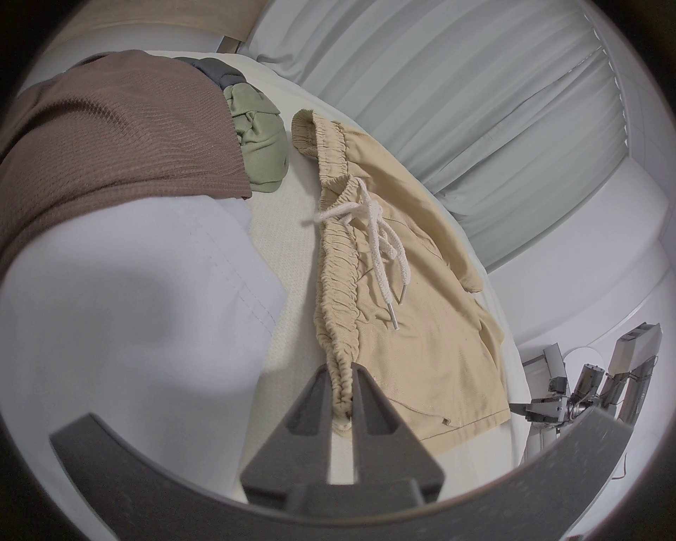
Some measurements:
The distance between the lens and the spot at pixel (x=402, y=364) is 111 mm.
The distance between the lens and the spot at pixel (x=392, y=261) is 151 mm.
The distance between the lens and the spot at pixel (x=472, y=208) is 1197 mm.
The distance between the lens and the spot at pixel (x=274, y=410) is 69 mm.
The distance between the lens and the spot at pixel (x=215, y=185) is 74 mm.
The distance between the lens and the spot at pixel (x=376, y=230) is 129 mm.
